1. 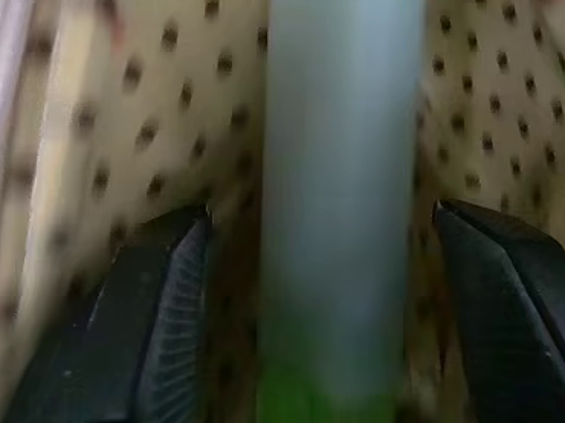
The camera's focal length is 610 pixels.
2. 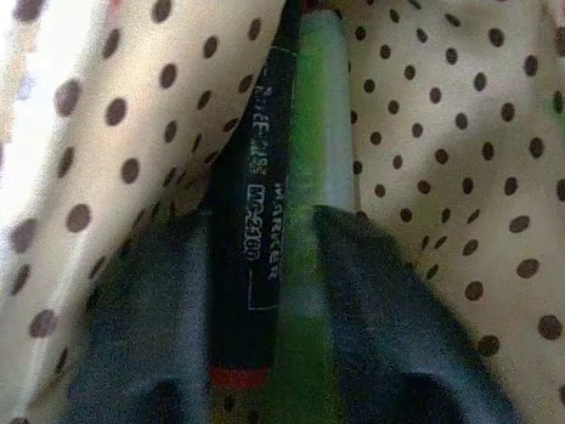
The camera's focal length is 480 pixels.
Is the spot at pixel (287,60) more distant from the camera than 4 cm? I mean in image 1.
yes

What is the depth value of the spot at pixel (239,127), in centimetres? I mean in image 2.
10.0

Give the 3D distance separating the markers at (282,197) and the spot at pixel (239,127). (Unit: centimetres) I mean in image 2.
1.7

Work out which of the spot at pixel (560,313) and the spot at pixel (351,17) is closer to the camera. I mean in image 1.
spot at pixel (560,313)

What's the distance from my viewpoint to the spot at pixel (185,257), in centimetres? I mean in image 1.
7.8

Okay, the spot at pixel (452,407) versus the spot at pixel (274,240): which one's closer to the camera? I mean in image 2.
spot at pixel (452,407)

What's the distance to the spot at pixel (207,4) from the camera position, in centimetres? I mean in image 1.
9.5

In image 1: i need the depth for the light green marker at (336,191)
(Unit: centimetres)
8.8

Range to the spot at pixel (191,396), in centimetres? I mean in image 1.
7.9

